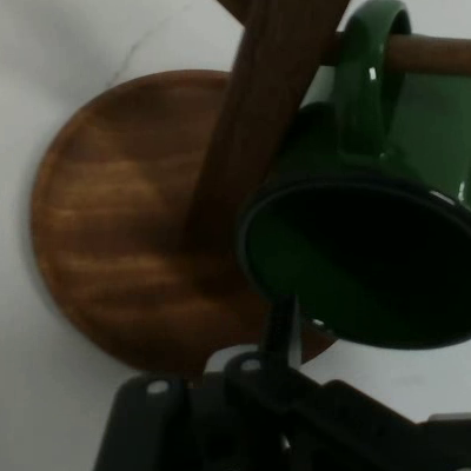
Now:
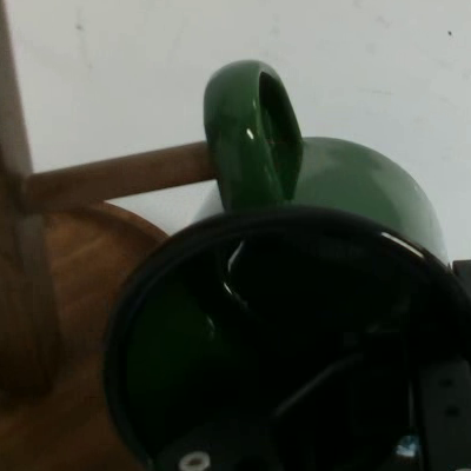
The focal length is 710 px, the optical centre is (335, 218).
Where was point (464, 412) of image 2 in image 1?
on the gripper
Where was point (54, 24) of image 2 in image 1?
out of view
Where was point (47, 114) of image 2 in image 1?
hidden
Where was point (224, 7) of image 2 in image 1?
out of view
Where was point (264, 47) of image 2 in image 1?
out of view
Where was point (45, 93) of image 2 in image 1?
out of view
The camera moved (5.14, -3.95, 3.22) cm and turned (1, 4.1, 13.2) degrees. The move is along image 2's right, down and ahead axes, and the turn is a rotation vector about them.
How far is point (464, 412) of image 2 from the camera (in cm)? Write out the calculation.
Match in image 1: it moves with the camera, so can't triangulate
Depth ≈ 11.3 cm
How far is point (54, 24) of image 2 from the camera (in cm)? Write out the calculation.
Match in image 1: out of view, so can't triangulate
Depth ≈ 39.8 cm
